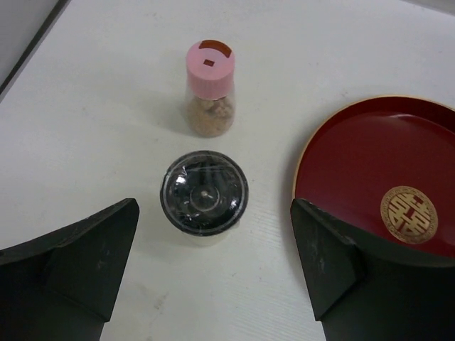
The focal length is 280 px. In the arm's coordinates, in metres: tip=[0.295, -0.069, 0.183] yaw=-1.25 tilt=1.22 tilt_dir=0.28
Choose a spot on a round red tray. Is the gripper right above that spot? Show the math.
Round red tray: pixel (377, 167)
Spot straight below the gripper: (209, 219)
Error right in the picture ≈ 0.215 m
Error up in the picture ≈ 0.090 m
Picture right, in the arm's axes = (cos(yaw), sin(yaw)) = (cos(-1.25), sin(-1.25)) = (0.315, -0.949)
Picture up, in the arm's axes = (-sin(yaw), cos(yaw)) = (0.949, 0.315)
Move = error right × picture right + error up × picture up = 0.215 × (0.315, -0.949) + 0.090 × (0.949, 0.315) = (0.153, -0.176) m
Target = tip + move = (0.295, -0.069) + (0.153, -0.176) = (0.448, -0.245) m
Length of the move = √(0.153² + (-0.176)²) = 0.233 m
Lined up (within 0.02 m)? 0.233 ≥ 0.02, so no
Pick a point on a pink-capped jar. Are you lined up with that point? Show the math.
Pink-capped jar: pixel (210, 60)
Spot straight below the gripper: (209, 219)
Error right in the picture ≈ 0.000 m
Error up in the picture ≈ 0.153 m
Picture right, in the arm's axes = (cos(yaw), sin(yaw)) = (cos(-1.25), sin(-1.25)) = (0.315, -0.949)
Picture up, in the arm's axes = (-sin(yaw), cos(yaw)) = (0.949, 0.315)
Move = error right × picture right + error up × picture up = 0.000 × (0.315, -0.949) + 0.153 × (0.949, 0.315) = (0.145, 0.048) m
Target = tip + move = (0.295, -0.069) + (0.145, 0.048) = (0.440, -0.021) m
Length of the move = √(0.145² + 0.048²) = 0.153 m
Lined up (within 0.02 m)? 0.153 ≥ 0.02, so no
